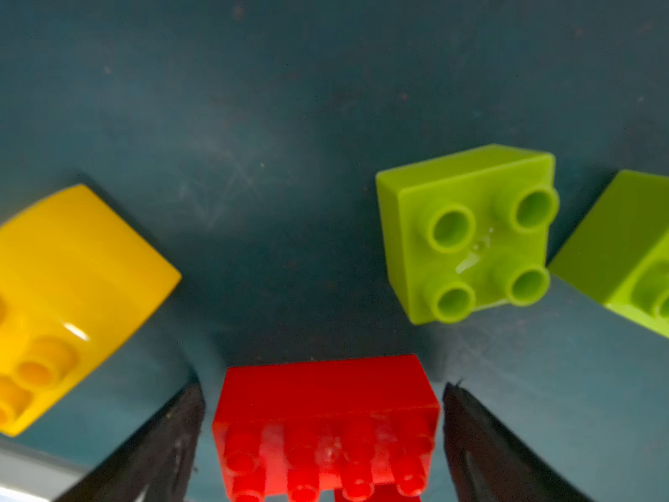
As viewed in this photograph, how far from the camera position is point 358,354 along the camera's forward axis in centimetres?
9.4

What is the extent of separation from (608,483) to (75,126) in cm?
24.0

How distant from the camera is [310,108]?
6.5 cm

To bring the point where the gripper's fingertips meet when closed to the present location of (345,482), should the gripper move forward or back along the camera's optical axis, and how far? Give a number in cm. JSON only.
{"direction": "back", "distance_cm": 2.0}

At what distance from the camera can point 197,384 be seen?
0.09m

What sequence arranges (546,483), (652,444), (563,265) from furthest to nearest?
(652,444), (563,265), (546,483)

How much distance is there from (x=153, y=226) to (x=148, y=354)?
4.0cm

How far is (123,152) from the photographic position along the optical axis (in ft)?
0.21

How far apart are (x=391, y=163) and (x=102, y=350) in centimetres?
8.0

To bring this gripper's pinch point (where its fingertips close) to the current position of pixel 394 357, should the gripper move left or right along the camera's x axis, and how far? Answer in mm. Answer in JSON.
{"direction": "right", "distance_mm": 23}

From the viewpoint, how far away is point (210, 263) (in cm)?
7.7

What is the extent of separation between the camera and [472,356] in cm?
9.9

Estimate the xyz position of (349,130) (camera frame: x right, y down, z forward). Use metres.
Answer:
(0.003, -0.027, 0.068)

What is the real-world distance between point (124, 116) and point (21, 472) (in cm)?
12.8

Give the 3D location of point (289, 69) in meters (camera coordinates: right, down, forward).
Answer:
(-0.010, -0.038, 0.061)

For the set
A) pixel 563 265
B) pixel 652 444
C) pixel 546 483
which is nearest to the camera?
pixel 546 483

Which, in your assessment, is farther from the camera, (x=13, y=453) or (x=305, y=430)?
(x=13, y=453)

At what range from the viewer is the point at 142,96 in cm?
6.0

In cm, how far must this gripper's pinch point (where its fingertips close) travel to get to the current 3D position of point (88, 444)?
8.5

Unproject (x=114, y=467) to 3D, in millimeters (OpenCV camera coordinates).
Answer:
(-48, 44, 61)

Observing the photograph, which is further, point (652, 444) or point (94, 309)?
point (652, 444)

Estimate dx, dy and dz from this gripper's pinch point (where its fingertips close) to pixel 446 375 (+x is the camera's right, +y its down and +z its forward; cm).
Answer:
(4.3, -0.7, 0.5)

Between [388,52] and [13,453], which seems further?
[13,453]

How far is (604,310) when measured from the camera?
9.8 centimetres

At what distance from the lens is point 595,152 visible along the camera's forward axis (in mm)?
77

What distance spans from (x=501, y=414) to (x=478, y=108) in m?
0.11
